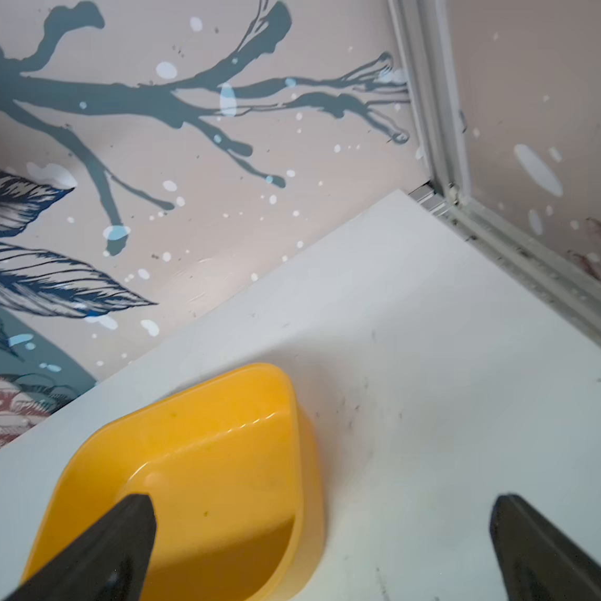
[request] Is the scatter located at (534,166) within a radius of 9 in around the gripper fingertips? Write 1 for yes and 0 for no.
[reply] 0
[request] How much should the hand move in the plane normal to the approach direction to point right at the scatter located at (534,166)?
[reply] right by 8.6 in and up by 1.9 in
